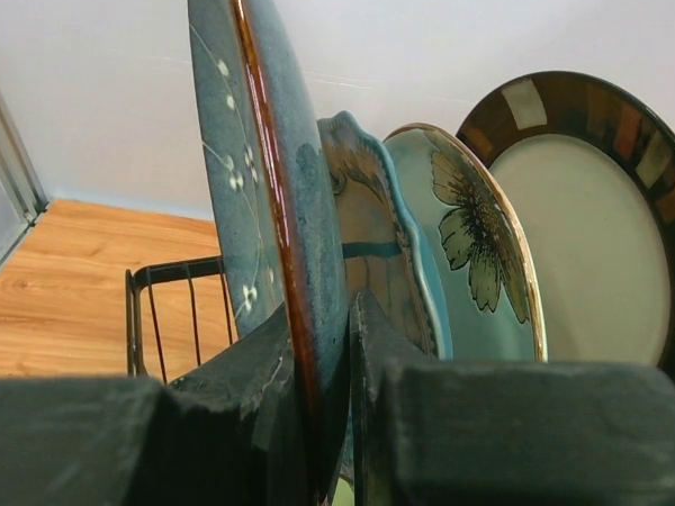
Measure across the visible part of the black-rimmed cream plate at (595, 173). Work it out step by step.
Actual size: about 15.8 cm
Edges: (546, 72), (673, 379)
Size in pixels = sqrt((673 - 546)^2 + (379 - 72)^2) = 332 px
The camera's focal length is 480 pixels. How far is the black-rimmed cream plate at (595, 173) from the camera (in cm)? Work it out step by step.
Depth = focal length * actual size / size in pixels = 480 * 15.8 / 332 = 22.8 cm
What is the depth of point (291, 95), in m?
0.109
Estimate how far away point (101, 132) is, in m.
0.615
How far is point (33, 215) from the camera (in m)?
0.687
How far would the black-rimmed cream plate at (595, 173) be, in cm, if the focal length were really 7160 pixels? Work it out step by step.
Depth = focal length * actual size / size in pixels = 7160 * 15.8 / 332 = 340.7 cm
